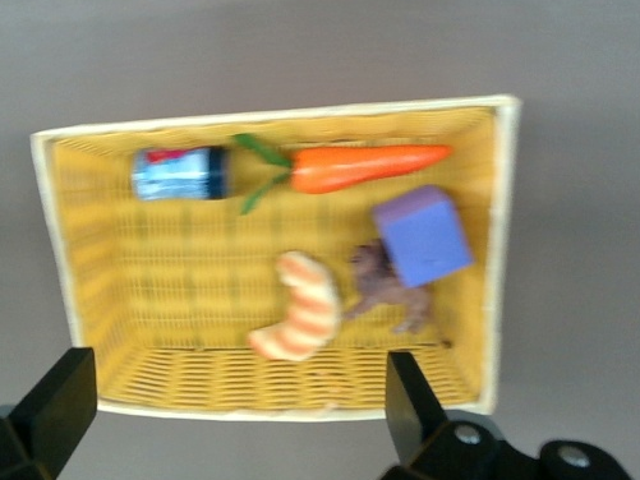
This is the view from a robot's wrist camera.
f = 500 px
Q1. Please report the distance between the fingertips and the yellow basket at 169,281. Use inches.
A1. Approx. 14.2 inches.

